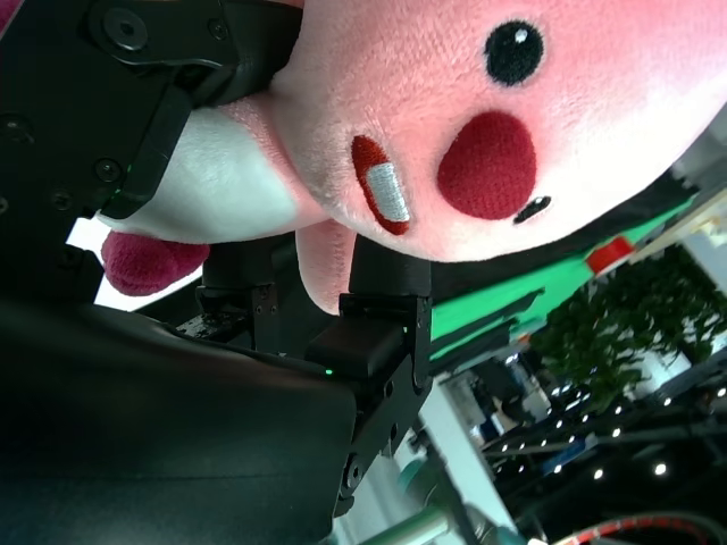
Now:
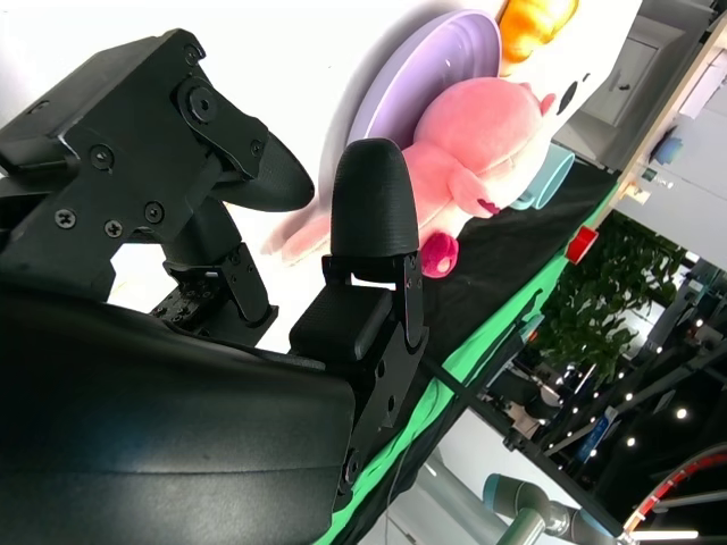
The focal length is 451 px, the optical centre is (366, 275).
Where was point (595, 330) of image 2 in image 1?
[607, 359]
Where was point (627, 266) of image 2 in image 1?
[670, 308]
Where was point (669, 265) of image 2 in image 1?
[716, 324]
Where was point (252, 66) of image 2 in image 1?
out of view
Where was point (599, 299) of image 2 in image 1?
[626, 330]
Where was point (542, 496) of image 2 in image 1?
[458, 501]
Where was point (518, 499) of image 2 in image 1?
[432, 493]
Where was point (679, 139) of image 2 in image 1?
out of view
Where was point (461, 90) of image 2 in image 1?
out of view
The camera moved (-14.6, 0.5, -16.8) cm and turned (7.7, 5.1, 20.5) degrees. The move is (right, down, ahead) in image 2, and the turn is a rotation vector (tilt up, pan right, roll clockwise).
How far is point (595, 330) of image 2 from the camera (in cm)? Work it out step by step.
Same point in image 1: (607, 359)
Lens distortion: small
Corrected for the turn = (607, 359) rotated by (-7.7, -5.1, -20.5) degrees = (587, 335)
Shift in x = 587 - 595 = -8 px, too small to triangulate
Depth ≈ 392.7 cm
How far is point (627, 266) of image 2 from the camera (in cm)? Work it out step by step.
Same point in image 1: (670, 308)
Lens distortion: small
Corrected for the turn = (670, 308) rotated by (-7.7, -5.1, -20.5) degrees = (619, 268)
Shift in x = 619 - 627 = -8 px, too small to triangulate
Depth ≈ 362.3 cm
